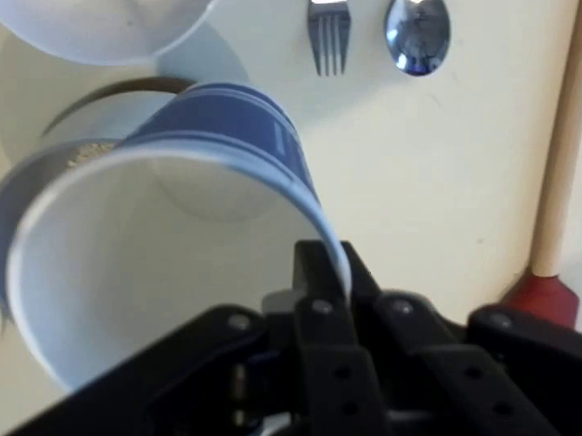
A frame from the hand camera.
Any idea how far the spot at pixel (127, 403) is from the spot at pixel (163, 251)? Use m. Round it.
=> 0.14 m.
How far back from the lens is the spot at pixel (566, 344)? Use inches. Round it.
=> 5 in.
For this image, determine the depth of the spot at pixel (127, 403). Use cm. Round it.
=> 9 cm.
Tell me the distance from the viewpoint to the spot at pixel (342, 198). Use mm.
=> 470 mm.
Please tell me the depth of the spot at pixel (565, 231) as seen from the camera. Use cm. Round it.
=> 48 cm.
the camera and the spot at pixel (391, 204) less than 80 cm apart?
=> Yes.
